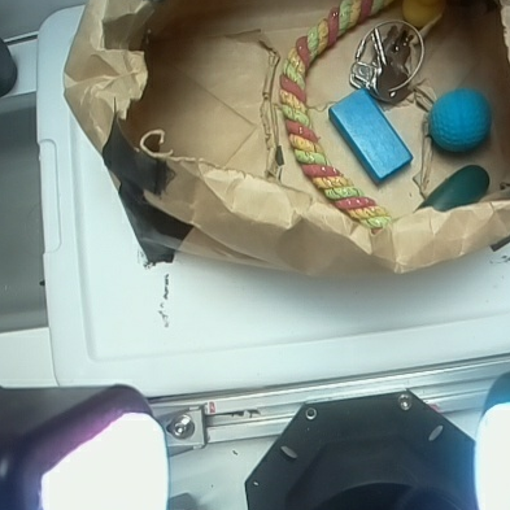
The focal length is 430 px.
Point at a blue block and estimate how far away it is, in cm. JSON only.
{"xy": [370, 135], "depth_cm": 29.4}
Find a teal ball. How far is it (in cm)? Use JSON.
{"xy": [458, 120], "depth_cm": 27.5}
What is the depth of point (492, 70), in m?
0.29
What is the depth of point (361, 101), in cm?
29.5
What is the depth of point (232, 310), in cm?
30.2
